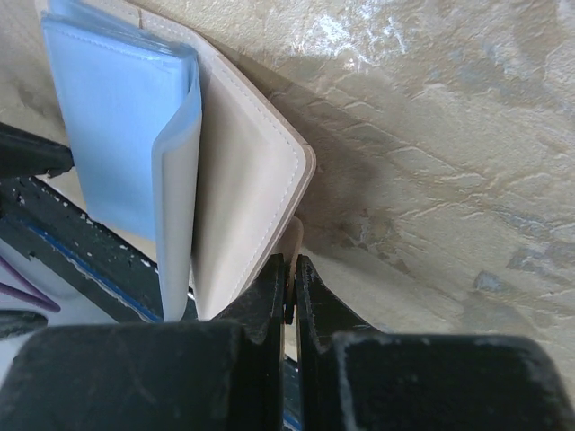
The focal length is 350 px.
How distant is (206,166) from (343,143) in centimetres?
5.8

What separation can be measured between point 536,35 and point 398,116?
0.038 metres

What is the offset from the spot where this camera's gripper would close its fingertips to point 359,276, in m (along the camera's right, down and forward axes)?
(0.029, 0.006, 0.001)

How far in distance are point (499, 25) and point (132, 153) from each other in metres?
0.134

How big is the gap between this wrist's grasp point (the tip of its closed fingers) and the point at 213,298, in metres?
0.040

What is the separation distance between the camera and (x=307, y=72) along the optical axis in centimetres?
11.5

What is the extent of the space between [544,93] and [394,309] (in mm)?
96

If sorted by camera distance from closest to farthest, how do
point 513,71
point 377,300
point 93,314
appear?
1. point 513,71
2. point 377,300
3. point 93,314

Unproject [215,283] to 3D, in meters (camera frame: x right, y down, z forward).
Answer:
(-0.035, 0.027, 0.155)

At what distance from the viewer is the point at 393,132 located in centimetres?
11.1

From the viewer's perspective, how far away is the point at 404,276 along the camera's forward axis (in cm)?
13.8

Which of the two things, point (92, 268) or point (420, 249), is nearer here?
point (420, 249)

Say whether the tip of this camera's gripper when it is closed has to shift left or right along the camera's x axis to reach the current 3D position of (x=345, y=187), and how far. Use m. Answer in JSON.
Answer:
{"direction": "right", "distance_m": 0.020}

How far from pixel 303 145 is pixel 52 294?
386mm

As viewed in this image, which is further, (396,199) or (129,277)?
(129,277)

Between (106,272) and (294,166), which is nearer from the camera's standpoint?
(294,166)

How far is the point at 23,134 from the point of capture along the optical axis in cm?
15.3

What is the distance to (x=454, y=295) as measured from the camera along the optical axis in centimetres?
13.2

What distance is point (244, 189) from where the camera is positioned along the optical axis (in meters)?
0.126

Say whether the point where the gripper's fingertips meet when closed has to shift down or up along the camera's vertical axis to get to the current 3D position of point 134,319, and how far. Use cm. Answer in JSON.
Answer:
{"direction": "down", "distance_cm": 6.2}

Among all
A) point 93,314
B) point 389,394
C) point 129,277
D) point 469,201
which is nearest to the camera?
point 389,394

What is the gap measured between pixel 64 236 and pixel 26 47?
0.152 meters

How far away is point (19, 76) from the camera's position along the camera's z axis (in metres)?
0.200

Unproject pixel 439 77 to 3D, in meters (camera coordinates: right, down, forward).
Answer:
(0.040, -0.040, 0.097)

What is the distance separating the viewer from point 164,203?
12.2 centimetres

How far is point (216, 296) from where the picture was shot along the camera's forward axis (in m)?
0.154

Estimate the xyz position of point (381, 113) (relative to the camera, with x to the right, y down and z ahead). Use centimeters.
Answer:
(2.7, -3.3, 11.0)
